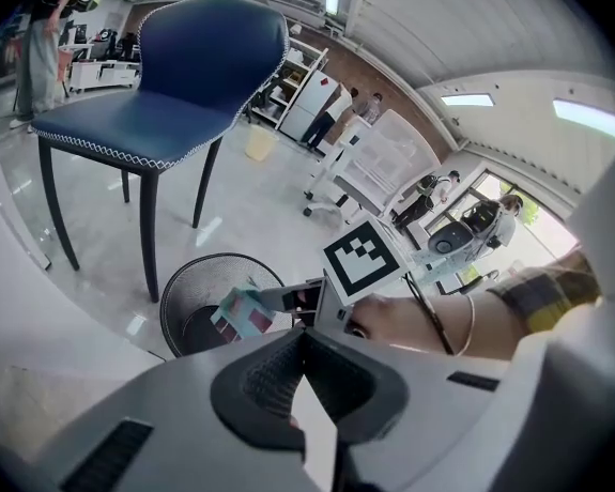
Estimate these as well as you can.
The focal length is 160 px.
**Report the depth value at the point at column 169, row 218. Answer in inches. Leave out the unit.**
20.8

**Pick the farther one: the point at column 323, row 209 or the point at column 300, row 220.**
point at column 323, row 209

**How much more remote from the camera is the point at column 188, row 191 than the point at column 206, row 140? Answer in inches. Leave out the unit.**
16.8

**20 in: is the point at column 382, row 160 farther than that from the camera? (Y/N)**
Y

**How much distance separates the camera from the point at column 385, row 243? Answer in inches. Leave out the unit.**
5.2

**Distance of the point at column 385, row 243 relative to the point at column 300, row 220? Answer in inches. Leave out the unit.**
38.8

